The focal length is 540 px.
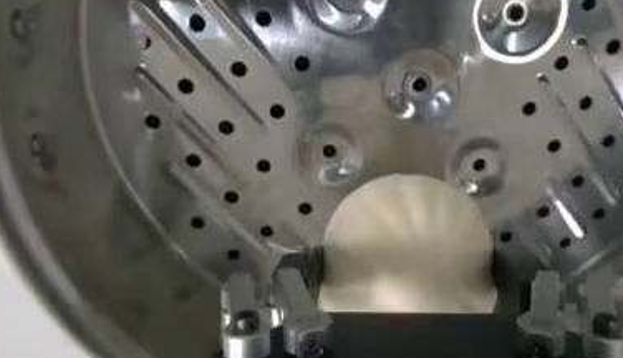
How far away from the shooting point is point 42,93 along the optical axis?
21.0cm

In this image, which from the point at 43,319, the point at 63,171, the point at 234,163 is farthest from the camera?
the point at 43,319

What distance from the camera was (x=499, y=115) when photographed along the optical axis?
0.784ft

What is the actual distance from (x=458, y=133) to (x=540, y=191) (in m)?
0.05

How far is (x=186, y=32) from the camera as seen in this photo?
0.750ft

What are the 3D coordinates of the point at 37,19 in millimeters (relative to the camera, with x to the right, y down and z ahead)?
(-93, -55, 194)

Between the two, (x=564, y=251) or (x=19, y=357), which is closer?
(x=564, y=251)

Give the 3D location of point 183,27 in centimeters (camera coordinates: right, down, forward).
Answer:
(-5.2, -6.3, 22.7)

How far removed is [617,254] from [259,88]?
19.6cm

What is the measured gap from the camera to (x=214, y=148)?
255 millimetres

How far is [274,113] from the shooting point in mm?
248

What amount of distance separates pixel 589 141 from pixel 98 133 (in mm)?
222

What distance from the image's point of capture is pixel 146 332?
0.24 metres

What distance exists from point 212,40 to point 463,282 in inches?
5.69

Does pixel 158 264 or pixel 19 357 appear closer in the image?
pixel 158 264

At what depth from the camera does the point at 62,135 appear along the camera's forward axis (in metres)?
0.22

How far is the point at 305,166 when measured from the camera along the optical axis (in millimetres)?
257

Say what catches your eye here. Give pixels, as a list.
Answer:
- baozi [405,241]
